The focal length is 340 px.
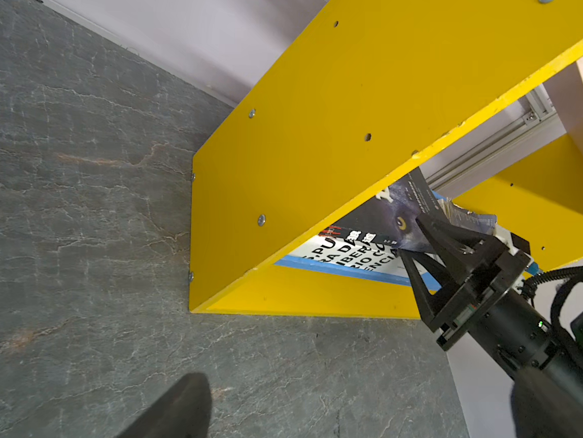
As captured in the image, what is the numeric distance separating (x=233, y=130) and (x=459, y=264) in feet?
0.94

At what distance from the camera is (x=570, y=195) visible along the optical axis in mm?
515

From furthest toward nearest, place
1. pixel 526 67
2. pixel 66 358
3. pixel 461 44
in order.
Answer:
1. pixel 66 358
2. pixel 461 44
3. pixel 526 67

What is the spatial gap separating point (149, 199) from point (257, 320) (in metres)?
0.18

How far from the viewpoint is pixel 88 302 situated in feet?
1.15

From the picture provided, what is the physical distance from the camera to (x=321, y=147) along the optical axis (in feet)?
0.93

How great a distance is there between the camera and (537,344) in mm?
249

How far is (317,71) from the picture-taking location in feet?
1.02

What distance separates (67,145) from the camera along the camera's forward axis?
0.40m

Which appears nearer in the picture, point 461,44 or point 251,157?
point 461,44

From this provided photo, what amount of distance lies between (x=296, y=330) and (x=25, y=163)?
337mm

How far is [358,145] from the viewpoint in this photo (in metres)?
0.25

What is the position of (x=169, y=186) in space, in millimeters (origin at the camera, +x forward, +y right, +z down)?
(456, -145, -39)

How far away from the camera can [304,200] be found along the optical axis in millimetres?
289

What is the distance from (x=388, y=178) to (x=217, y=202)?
232mm

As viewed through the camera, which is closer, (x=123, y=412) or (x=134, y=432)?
(x=134, y=432)

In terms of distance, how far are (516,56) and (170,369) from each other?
0.38 meters

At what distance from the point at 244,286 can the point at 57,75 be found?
0.30 meters

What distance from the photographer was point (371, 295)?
601 millimetres

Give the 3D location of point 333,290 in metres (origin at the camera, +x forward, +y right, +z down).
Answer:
(0.545, 0.070, 0.105)

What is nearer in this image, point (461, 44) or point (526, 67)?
point (526, 67)

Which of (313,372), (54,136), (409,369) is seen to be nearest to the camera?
(54,136)

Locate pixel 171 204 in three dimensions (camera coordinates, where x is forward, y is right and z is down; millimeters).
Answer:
(448, -140, -19)
